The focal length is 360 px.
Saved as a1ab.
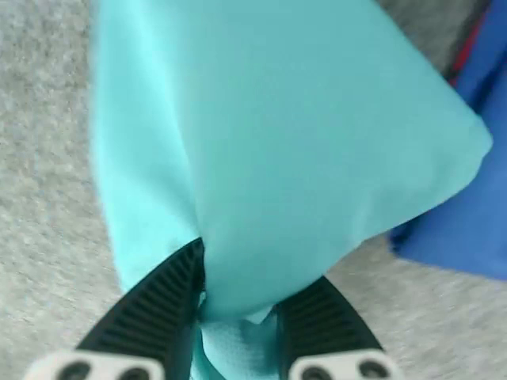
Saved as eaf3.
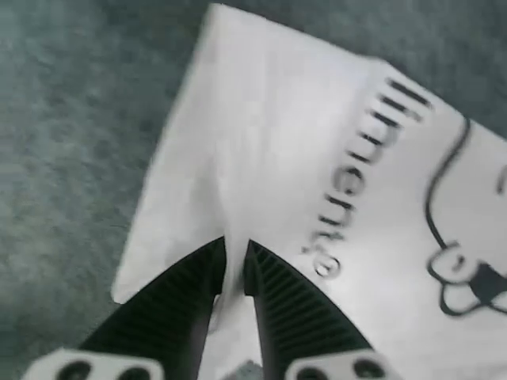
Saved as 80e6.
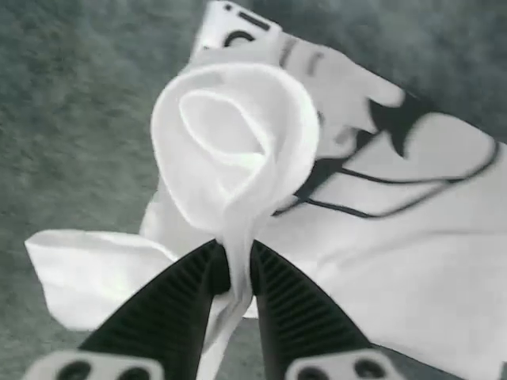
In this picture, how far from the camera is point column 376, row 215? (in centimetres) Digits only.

18.4

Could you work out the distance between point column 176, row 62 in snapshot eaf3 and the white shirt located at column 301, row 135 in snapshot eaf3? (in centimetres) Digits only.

5.6

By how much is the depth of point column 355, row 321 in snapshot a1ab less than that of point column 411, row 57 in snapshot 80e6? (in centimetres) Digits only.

6.6

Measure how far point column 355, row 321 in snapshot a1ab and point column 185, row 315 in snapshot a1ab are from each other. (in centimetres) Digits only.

4.4

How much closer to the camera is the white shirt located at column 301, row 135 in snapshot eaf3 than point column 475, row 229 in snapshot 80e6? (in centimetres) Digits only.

4.5

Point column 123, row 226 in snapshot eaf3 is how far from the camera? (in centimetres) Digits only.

16.3

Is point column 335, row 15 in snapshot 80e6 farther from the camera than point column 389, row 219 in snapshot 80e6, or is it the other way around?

point column 389, row 219 in snapshot 80e6

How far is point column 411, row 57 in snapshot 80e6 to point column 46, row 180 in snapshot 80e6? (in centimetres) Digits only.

18.1

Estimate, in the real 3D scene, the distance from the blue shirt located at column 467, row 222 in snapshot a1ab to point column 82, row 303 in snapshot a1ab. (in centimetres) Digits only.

22.9

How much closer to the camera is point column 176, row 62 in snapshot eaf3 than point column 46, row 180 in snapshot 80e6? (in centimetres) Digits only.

4.2

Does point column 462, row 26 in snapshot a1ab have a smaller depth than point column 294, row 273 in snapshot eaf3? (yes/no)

No

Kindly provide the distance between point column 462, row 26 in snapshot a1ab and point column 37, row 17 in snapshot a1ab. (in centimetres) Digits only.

17.6

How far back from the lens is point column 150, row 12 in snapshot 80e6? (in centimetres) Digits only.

14.9

